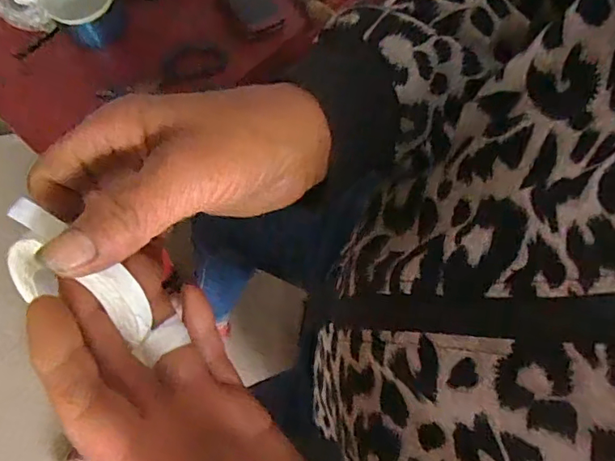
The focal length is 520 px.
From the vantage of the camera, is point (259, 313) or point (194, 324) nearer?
point (194, 324)

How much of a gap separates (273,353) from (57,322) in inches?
36.53

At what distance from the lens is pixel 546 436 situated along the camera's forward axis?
171mm

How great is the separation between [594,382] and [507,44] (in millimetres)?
172

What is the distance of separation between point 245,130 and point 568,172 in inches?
4.96

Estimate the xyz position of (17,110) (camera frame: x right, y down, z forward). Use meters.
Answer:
(-0.399, -0.164, 0.678)

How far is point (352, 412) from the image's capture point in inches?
9.73

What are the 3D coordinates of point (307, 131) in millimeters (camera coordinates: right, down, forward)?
(-1, -41, 216)

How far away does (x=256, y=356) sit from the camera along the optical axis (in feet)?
3.519

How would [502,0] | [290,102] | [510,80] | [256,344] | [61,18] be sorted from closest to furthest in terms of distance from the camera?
[290,102] < [510,80] < [502,0] < [61,18] < [256,344]

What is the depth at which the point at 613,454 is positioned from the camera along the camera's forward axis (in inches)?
6.15

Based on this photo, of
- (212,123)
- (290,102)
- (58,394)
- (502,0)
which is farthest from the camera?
(502,0)

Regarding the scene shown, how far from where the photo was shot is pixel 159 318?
0.701 ft

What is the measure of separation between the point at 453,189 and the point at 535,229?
0.170 feet

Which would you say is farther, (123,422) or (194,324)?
(194,324)

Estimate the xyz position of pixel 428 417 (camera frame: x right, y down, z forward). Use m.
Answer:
(0.049, 0.077, 0.217)

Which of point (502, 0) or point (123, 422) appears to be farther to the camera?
point (502, 0)

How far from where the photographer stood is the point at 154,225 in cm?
18.2

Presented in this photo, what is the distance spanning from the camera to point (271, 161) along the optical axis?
205mm

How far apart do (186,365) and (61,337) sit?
5.5 centimetres

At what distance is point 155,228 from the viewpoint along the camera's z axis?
183mm

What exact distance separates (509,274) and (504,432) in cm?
5.9

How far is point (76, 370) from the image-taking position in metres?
0.177
